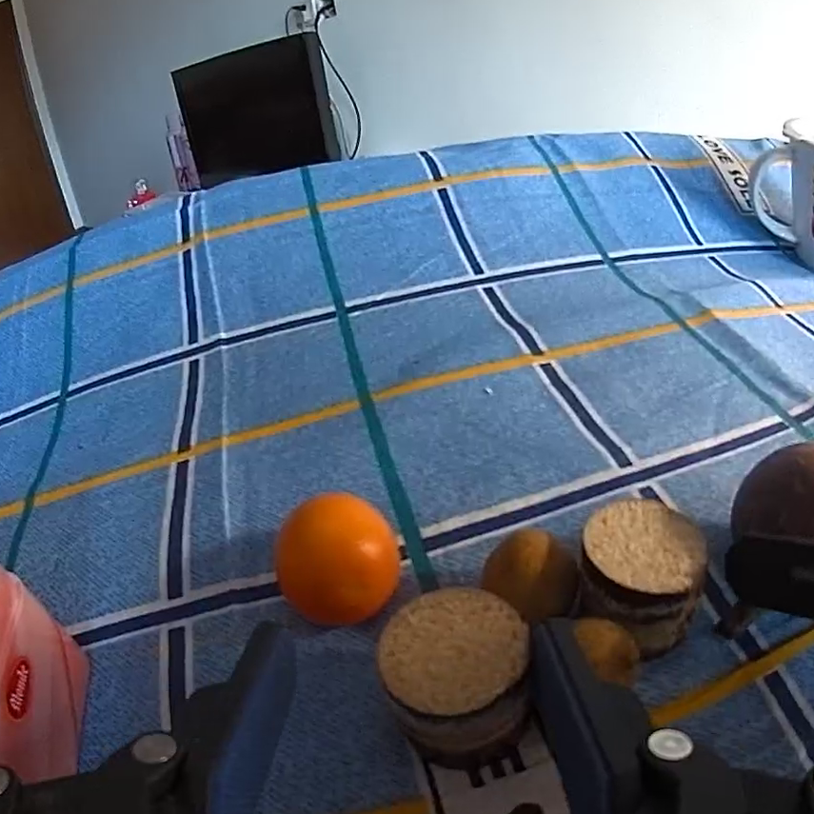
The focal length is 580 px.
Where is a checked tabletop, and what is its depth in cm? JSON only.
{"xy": [523, 333], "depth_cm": 25.6}
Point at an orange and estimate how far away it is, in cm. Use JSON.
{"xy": [337, 557], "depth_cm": 14.7}
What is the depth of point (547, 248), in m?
0.308
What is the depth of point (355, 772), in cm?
12.8
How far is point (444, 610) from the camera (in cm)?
12.8
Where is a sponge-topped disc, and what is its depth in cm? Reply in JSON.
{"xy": [455, 676], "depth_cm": 11.6}
